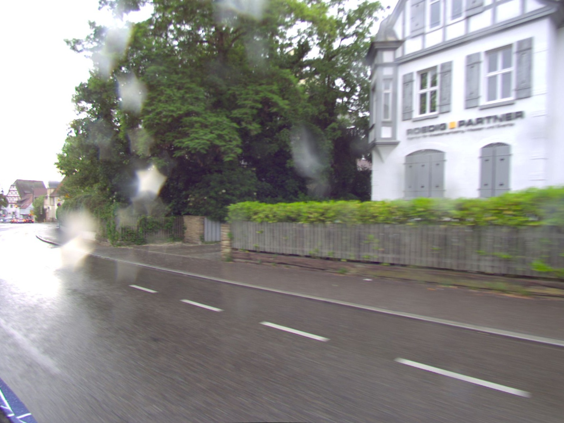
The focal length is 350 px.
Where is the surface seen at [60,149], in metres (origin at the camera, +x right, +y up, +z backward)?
(-23.31, 6.29, -36.44)

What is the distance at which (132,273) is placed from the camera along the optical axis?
15.6 m

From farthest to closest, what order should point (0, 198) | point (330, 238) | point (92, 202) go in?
point (0, 198)
point (92, 202)
point (330, 238)

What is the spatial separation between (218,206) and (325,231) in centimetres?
830

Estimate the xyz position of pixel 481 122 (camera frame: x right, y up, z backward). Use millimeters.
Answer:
(7509, 3260, -13438)

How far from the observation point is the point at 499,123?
42.6ft

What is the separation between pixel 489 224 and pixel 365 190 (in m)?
17.4

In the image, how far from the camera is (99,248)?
15325 millimetres

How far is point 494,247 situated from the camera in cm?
621

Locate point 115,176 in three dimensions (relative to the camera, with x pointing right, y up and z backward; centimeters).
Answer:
(-795, 160, -1652)

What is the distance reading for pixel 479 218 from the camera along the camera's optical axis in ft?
21.1

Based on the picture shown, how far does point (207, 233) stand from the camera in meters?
16.0

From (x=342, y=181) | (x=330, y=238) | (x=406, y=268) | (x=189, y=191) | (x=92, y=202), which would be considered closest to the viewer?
(x=406, y=268)

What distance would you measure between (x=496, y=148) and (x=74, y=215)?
21.9 meters

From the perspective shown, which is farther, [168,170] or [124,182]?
[124,182]

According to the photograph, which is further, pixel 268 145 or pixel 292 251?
pixel 268 145

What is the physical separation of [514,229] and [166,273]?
14321 millimetres

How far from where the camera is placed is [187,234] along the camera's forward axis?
1664 cm

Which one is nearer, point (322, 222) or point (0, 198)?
point (322, 222)

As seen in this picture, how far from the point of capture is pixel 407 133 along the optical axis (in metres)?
15.7

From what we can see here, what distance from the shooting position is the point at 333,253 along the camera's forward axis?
8.15 m

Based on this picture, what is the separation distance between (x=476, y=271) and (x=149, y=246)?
13.0 m

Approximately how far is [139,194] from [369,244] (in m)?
13.7
